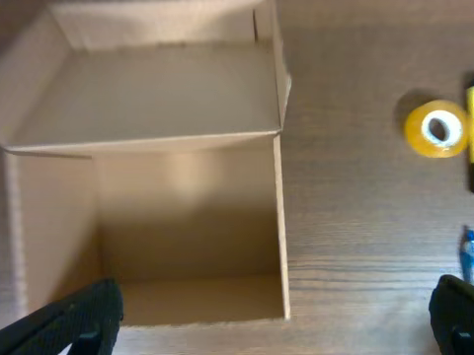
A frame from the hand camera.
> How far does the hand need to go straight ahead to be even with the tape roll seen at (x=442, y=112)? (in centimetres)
The tape roll seen at (x=442, y=112) lies ahead of the gripper tips, along the gripper axis, by 22.8 cm.
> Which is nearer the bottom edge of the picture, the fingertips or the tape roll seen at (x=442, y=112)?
The fingertips are closer to the bottom edge than the tape roll seen at (x=442, y=112).
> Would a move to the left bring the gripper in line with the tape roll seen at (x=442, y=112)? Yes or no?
no
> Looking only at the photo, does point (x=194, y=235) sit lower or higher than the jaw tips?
Point (x=194, y=235) is higher in the photo.
